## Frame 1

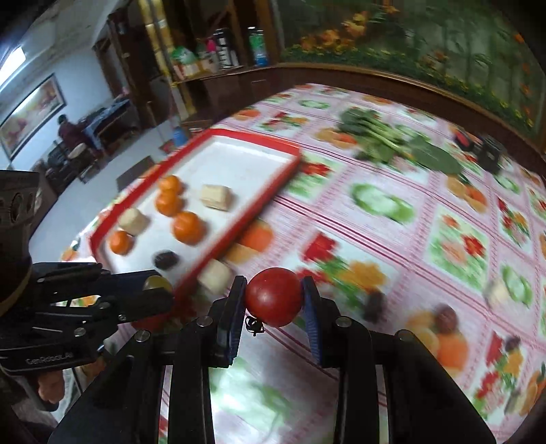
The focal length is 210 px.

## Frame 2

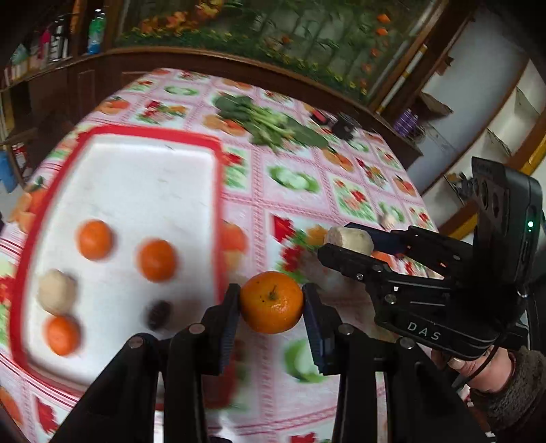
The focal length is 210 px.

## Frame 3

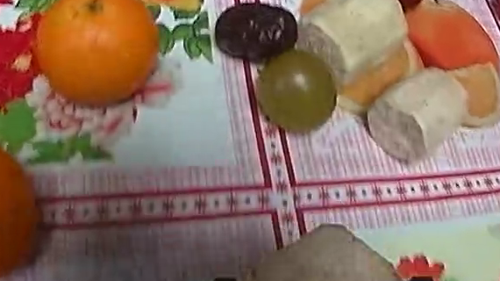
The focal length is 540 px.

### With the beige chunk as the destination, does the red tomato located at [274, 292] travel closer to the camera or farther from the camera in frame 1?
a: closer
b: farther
b

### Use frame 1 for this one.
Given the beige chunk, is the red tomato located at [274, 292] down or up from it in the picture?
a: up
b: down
b

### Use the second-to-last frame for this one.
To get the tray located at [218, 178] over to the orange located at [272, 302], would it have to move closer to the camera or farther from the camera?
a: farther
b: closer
b

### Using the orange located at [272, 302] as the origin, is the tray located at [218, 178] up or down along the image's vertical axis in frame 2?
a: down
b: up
b

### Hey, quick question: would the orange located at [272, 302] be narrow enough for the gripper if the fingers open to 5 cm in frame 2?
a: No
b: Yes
b

